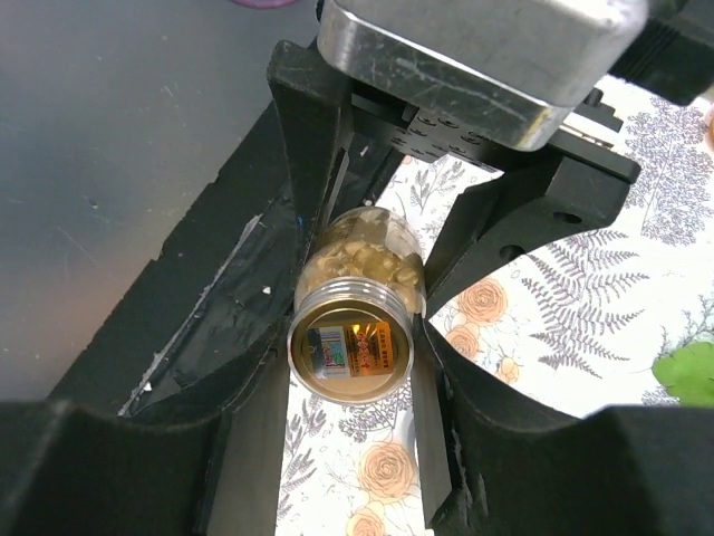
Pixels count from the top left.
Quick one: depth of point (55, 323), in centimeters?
~33.6 cm
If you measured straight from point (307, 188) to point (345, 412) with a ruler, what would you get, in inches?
~8.2 in
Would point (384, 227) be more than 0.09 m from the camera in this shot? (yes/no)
yes
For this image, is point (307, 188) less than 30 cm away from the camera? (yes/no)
yes
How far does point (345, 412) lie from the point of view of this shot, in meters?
~0.318 m
